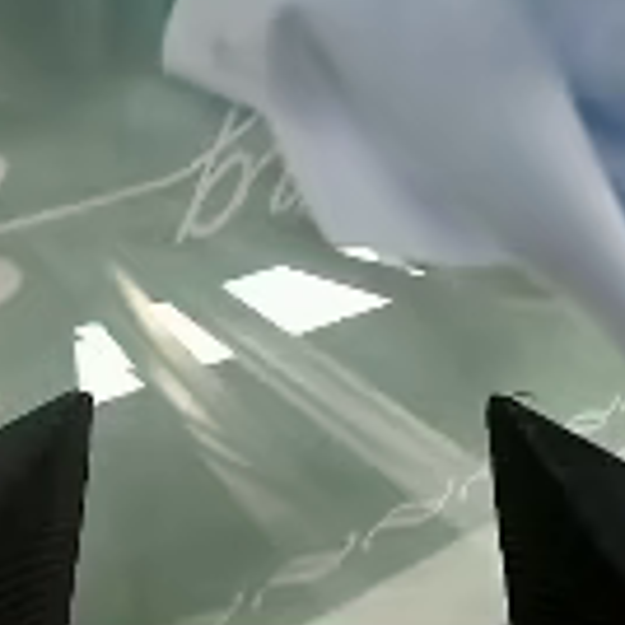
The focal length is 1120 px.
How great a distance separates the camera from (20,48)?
19.0 centimetres

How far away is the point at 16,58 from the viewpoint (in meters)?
0.190

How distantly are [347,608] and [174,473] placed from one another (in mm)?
83

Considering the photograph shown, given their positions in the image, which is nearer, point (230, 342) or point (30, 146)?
point (30, 146)

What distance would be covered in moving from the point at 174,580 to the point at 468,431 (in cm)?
9.4

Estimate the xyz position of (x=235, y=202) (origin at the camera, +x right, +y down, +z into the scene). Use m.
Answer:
(-0.016, -0.023, 0.230)

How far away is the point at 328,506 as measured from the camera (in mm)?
286

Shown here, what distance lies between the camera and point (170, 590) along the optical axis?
0.861 feet

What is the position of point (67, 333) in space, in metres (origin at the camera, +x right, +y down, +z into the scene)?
(-0.047, 0.004, 0.217)

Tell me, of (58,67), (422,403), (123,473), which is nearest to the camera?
(58,67)

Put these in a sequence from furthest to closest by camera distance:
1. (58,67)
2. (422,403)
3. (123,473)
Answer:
(422,403), (123,473), (58,67)

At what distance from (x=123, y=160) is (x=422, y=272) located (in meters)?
0.090

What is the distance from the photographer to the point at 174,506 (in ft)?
0.830

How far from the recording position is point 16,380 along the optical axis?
0.214m

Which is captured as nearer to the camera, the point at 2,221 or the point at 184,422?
the point at 2,221

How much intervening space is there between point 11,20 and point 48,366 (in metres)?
0.067

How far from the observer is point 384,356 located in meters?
0.277

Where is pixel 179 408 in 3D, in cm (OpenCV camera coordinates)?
(-2.9, 2.1, 24.2)

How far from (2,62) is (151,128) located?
0.106 feet

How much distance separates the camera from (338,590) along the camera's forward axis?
0.301 m

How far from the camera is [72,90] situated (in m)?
0.199

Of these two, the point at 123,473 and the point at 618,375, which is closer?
the point at 123,473

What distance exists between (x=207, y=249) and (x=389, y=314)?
60 millimetres
